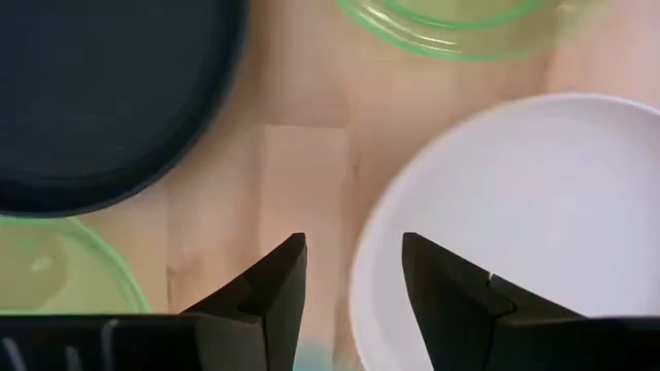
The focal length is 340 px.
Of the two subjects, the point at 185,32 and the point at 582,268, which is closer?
the point at 185,32

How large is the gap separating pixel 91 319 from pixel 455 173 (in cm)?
15.6

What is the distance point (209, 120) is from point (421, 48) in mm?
100

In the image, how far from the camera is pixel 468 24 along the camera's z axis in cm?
15.0

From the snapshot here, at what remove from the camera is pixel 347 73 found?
15.5cm

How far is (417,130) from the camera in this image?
16.0cm

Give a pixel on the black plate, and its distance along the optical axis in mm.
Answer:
(103,93), 153 mm

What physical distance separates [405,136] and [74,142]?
157 millimetres

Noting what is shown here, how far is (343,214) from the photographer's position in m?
0.17

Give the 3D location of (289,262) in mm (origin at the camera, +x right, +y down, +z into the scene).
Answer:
(-10, 18, 81)

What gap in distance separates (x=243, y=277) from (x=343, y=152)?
0.331ft

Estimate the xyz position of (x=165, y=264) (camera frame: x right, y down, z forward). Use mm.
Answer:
(-86, 40, 174)

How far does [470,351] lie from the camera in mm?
67

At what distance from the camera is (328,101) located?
0.16 meters

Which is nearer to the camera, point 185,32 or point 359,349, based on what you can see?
point 185,32

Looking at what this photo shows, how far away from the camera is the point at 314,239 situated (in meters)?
0.17

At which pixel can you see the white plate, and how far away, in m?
(516,227), 0.167 m

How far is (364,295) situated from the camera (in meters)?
0.18
